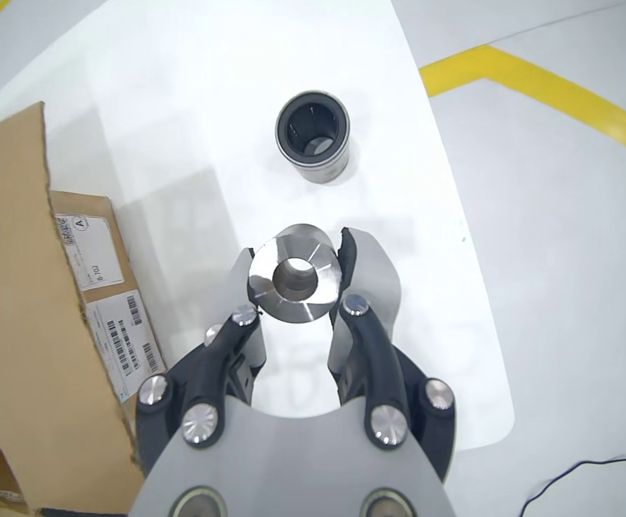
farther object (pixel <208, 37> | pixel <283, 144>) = Pixel <208, 37>.
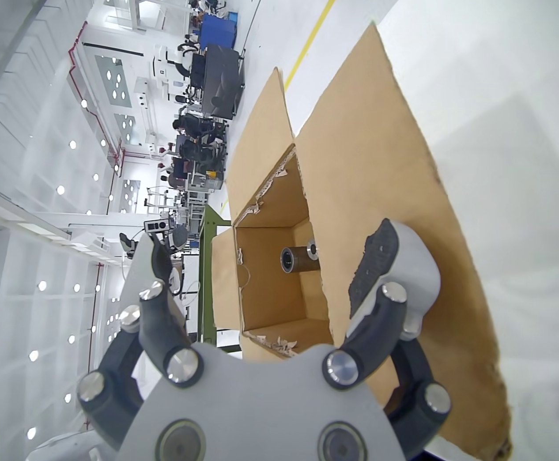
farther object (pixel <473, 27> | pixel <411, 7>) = Pixel <411, 7>.
